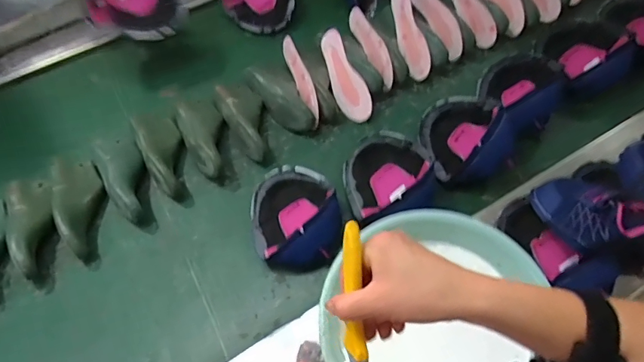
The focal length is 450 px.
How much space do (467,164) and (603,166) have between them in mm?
226

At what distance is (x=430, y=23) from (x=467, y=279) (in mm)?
781

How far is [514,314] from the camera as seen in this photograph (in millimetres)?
326

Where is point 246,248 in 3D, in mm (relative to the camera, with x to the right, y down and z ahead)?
(-132, 119, 799)

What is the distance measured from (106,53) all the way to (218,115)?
0.33m

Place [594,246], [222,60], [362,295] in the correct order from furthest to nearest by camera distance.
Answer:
[222,60], [594,246], [362,295]

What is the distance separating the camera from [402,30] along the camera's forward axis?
975mm

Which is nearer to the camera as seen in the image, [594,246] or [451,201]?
[594,246]

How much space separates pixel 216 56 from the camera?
1019 mm

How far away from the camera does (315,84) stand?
884mm

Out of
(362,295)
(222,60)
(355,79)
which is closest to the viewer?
(362,295)

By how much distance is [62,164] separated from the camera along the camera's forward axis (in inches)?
33.70

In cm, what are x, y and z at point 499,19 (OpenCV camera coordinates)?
(37.8, -34.4, 96.6)

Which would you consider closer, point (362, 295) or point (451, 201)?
point (362, 295)

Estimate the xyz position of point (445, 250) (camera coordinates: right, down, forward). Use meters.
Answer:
(0.191, 0.107, 0.702)

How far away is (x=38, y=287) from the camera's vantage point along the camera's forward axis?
0.78 m

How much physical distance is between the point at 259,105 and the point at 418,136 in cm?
32.3

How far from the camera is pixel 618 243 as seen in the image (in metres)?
0.63

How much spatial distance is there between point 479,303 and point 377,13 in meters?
0.87

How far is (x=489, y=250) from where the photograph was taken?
0.66 metres

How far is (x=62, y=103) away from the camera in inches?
38.99

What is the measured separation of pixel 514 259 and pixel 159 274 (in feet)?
1.89

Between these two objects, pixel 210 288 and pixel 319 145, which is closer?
pixel 210 288
